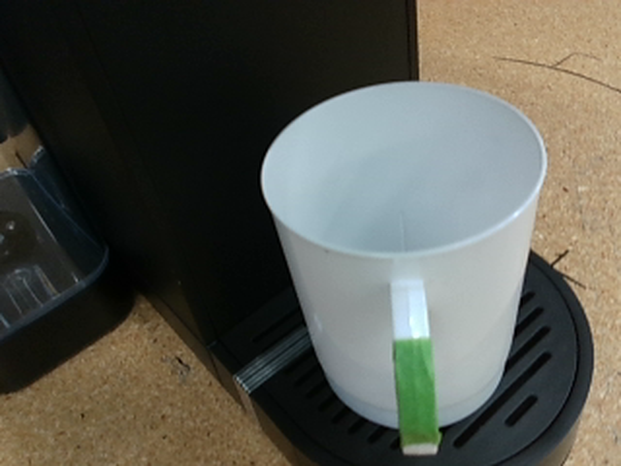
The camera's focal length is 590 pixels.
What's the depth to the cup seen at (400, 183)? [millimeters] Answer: 199 millimeters
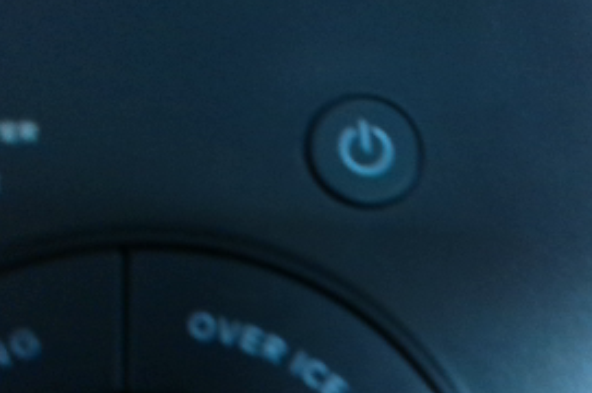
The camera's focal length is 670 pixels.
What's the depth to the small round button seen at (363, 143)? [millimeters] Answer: 69 millimeters
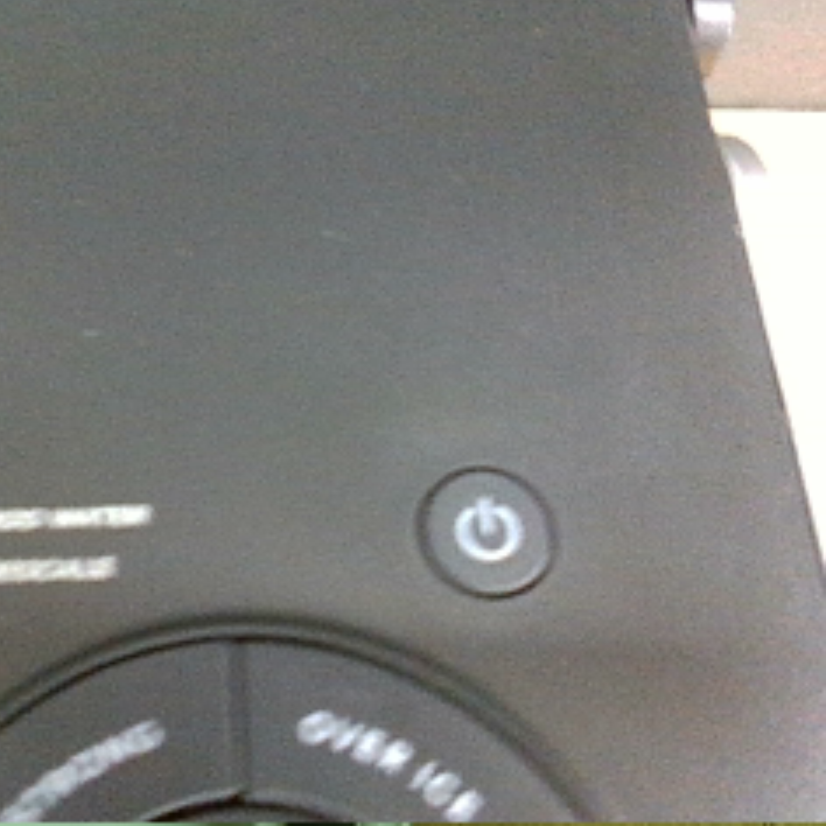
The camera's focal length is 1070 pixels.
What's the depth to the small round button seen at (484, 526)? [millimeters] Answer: 98 millimeters
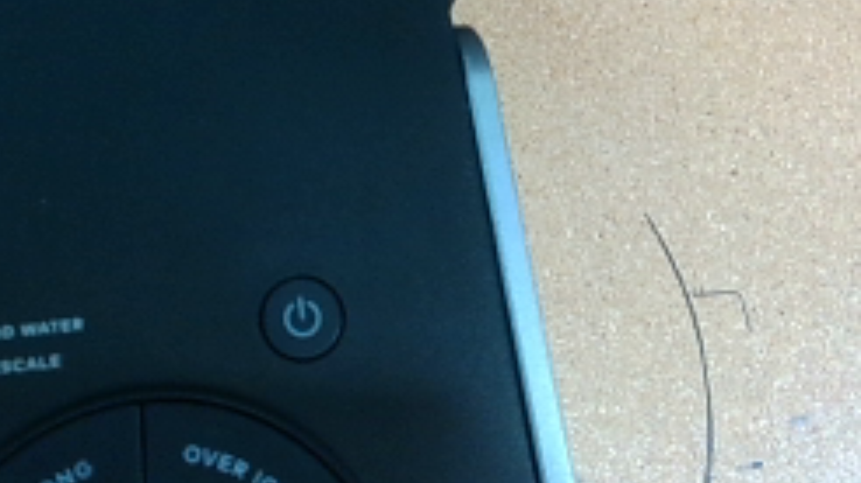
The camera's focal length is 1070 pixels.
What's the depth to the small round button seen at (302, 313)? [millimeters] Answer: 156 millimeters
